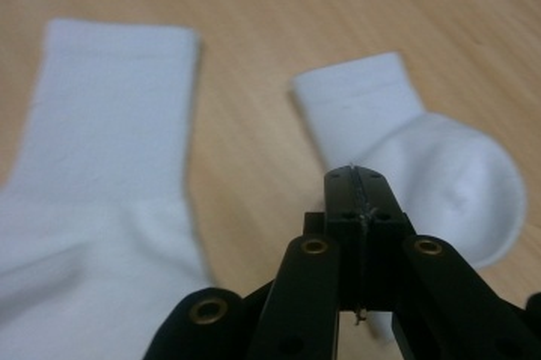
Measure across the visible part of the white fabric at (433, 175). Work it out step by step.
Real size ≈ 13.0 cm
Edges: (316, 70), (511, 244)
Size in pixels = √((511 - 316)² + (244 - 70)²) = 261 px
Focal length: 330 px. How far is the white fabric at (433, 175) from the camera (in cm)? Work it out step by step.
Distance from the camera = focal length × real size / size in pixels = 330 × 13.0 / 261 = 16.4 cm
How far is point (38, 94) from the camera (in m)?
0.157
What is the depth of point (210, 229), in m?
0.152
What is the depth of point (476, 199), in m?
0.147
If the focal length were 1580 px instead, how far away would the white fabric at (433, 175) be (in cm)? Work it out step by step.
Distance from the camera = focal length × real size / size in pixels = 1580 × 13.0 / 261 = 78.7 cm
